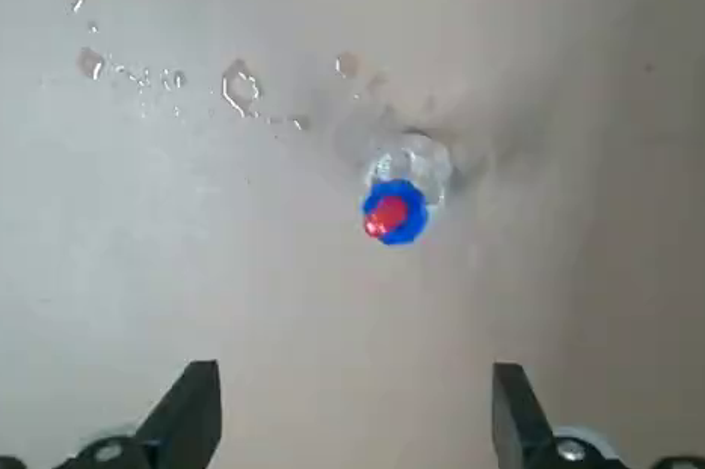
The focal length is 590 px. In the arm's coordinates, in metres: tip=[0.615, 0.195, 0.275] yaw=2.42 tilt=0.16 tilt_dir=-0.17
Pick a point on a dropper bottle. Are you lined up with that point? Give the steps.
Dropper bottle: at (400, 199)
Where the gripper would land: (418, 215)
Offset right in the image ≈ -0.009 m
Offset up in the image ≈ 0.009 m
Image right, in the arm's axes = (cos(yaw), sin(yaw)) = (cos(2.42), sin(2.42)) = (-0.751, 0.661)
Image up, in the arm's axes = (-sin(yaw), cos(yaw)) = (-0.661, -0.751)
Move = offset right × image right + offset up × image up = -0.009 × (-0.751, 0.661) + 0.009 × (-0.661, -0.751) = (0.001, -0.013) m
Goal = tip + move = (0.615, 0.195) + (0.001, -0.013) = (0.616, 0.182) m
Distance to move = √(0.001² + (-0.013)²) = 0.013 m
Lined up (within 0.02 m)? 0.013 < 0.02, so yes
